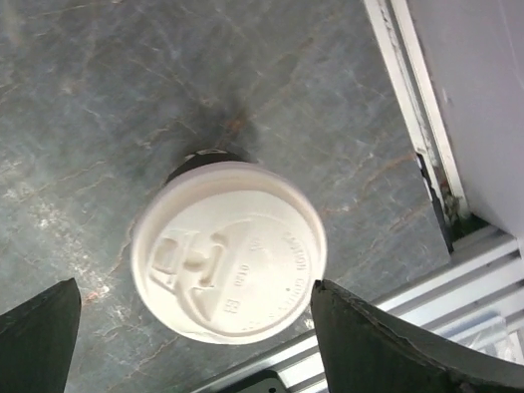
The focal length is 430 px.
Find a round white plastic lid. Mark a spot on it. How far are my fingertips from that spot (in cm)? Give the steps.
Where the fingertips would meet: at (194, 289), depth ≈ 15.0 cm
Round white plastic lid: at (228, 244), depth ≈ 18.5 cm
Forward = object depth - fingertip depth = 18.5 - 15.0 = 3.5 cm
Right of the fingertips ≈ 1.4 cm
Down from the fingertips ≈ -1.5 cm
Distance = √(forward² + right² + down²) = √(3.5² + 1.4² + (-1.5)²) = 4.1 cm
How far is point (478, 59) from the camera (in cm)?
25.9
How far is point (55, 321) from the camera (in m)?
0.123
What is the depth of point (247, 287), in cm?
19.3
